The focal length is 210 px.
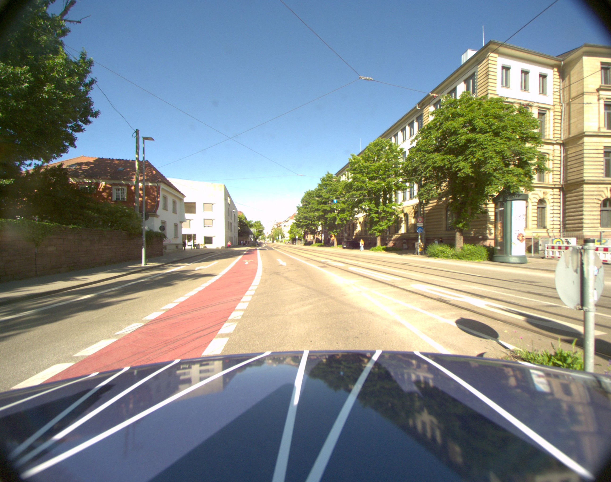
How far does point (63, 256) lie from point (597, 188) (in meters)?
41.5

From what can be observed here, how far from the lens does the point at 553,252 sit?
1501 cm

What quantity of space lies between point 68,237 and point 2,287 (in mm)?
3832

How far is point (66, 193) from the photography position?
14.1m

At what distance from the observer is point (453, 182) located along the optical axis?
631 inches

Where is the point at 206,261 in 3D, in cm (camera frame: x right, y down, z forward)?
(-859, 158, 1842)

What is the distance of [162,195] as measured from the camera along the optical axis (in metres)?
24.4

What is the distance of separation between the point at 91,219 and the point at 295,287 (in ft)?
49.8

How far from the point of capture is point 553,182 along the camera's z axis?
71.9 feet

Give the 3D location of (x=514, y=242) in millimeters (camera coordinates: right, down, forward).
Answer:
(13091, -61, 13520)

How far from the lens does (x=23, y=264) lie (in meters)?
9.11

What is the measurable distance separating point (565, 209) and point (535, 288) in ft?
78.5

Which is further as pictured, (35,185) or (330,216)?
(330,216)

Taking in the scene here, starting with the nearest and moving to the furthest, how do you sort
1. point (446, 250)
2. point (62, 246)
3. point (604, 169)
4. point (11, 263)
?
1. point (11, 263)
2. point (62, 246)
3. point (446, 250)
4. point (604, 169)

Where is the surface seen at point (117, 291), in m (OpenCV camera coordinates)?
(-7.17, 1.81, 8.12)

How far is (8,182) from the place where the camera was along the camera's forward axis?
34.9 feet

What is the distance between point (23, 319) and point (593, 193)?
37761 millimetres

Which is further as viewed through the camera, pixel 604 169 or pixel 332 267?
pixel 604 169

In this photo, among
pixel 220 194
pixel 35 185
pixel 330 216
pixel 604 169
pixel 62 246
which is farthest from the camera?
pixel 220 194

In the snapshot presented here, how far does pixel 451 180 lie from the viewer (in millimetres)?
16160

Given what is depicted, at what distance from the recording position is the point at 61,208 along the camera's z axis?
40.8 feet

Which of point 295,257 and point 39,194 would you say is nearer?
point 39,194

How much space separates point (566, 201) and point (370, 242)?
79.8 ft
